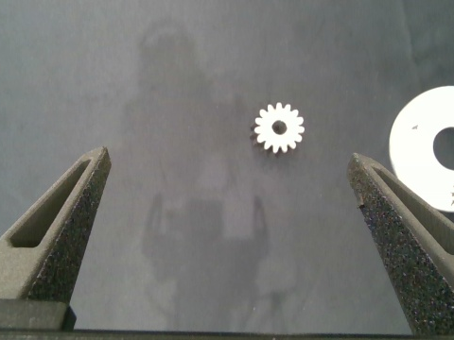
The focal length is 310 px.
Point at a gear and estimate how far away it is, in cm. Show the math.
Location: (280, 128)
Opposite edges: (253, 130), (301, 125)
Apparent size = √((301 − 253)² + (130 − 125)²) = 48 px
Actual size ≈ 4.9 cm
Distance from the camera = focal length × actual size / apparent size = 310 × 4.9 / 48 = 31.6 cm
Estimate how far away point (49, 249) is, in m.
0.08
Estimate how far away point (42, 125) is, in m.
0.33
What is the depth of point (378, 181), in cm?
10.5
